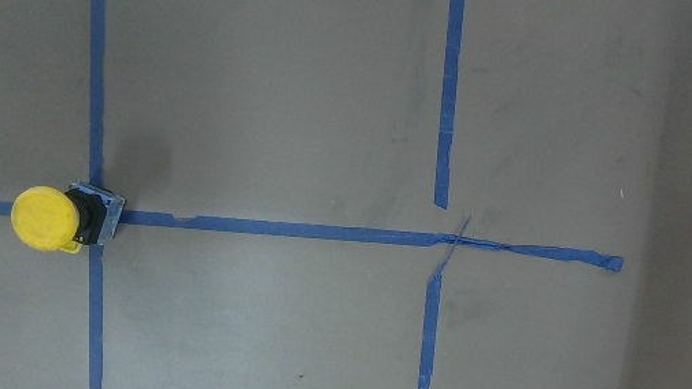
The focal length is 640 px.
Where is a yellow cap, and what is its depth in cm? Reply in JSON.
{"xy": [44, 212], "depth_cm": 37.2}
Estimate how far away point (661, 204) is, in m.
0.452
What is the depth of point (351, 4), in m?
0.428
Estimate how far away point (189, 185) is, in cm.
44.6
